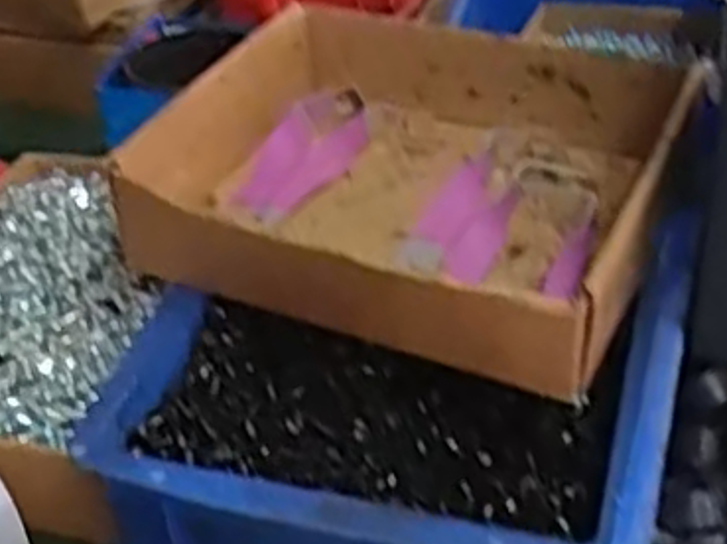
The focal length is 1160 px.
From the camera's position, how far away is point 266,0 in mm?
598

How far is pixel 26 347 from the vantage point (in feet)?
1.729

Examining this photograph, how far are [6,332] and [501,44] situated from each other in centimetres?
27.3

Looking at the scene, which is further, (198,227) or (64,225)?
(64,225)

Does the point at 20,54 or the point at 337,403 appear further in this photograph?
the point at 20,54

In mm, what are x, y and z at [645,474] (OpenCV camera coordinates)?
(98, 70, 408)

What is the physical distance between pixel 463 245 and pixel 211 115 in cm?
13.5

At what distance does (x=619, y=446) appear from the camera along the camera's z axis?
16.46 inches

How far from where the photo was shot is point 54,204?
2.023ft

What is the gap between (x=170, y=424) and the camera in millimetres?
466

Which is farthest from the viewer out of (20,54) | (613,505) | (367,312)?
(20,54)

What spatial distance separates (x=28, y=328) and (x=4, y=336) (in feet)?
0.037

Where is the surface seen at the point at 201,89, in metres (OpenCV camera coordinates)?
(-0.075, -0.085, 0.539)

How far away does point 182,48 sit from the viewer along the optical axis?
67.6cm

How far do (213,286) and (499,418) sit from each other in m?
0.134

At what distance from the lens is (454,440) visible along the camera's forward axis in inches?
19.17

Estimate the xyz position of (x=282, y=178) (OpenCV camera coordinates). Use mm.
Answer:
(-39, -45, 557)

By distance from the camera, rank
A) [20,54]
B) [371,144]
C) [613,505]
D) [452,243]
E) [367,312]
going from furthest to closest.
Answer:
[20,54], [371,144], [452,243], [367,312], [613,505]

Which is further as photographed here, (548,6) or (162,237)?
(548,6)

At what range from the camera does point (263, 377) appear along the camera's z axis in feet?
1.645

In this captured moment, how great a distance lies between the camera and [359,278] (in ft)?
1.473

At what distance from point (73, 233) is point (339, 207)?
147mm

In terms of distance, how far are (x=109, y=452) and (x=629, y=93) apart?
0.970ft
